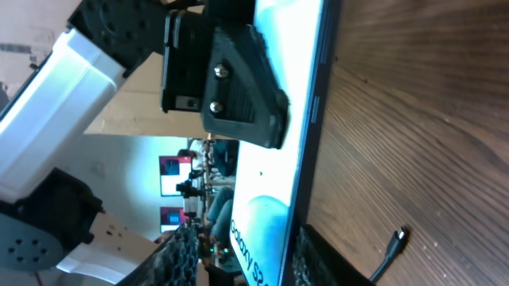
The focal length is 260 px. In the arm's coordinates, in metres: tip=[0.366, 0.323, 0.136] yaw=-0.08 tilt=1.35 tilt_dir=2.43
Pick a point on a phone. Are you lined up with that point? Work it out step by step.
Phone: at (273, 183)
Going straight down, the gripper lands at: (280, 235)
Gap right in the image ≈ -0.006 m
Gap up in the image ≈ 0.020 m
Image right, in the arm's axes = (cos(yaw), sin(yaw)) = (cos(-0.08), sin(-0.08)) = (0.997, -0.080)
Image up, in the arm's axes = (-sin(yaw), cos(yaw)) = (0.080, 0.997)
Move = gap right × image right + gap up × image up = -0.006 × (0.997, -0.080) + 0.020 × (0.080, 0.997) = (-0.004, 0.020) m
Goal = tip + move = (0.366, 0.323) + (-0.004, 0.020) = (0.362, 0.343) m
Length of the move = √((-0.004)² + 0.020²) = 0.02040 m
Lined up (within 0.02 m)? 0.02040 ≥ 0.02, so no
